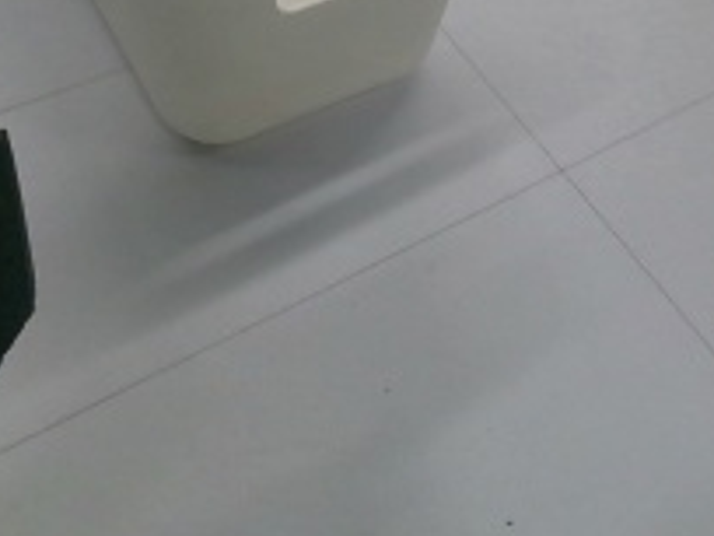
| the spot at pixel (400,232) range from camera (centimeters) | 21 |
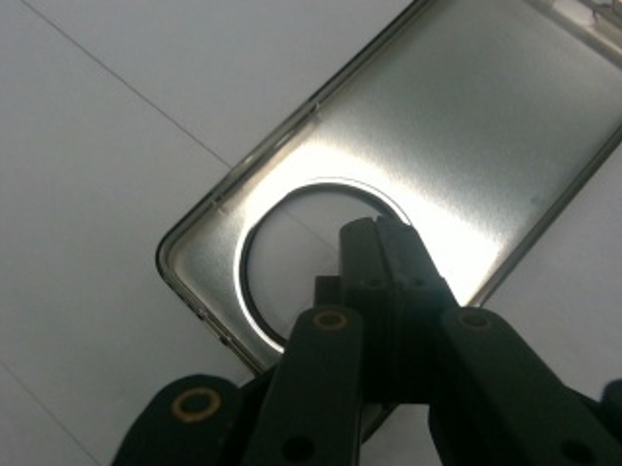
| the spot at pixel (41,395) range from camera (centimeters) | 13 |
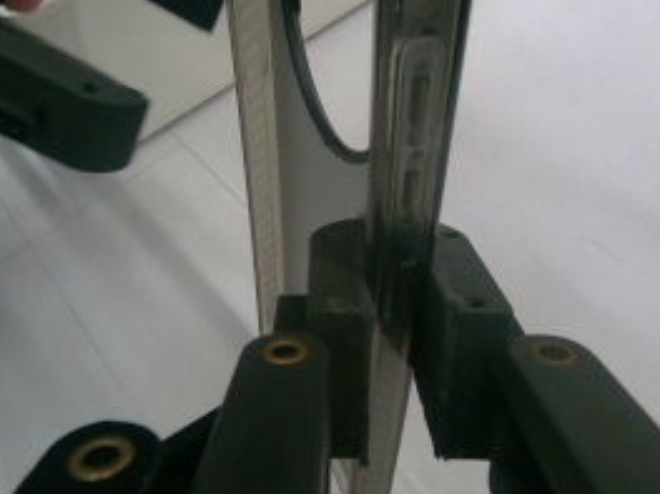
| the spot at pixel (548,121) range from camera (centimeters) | 28 |
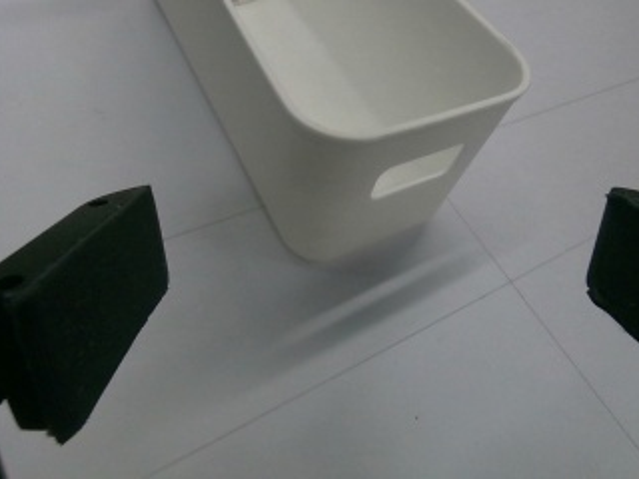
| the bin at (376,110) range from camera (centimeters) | 26 |
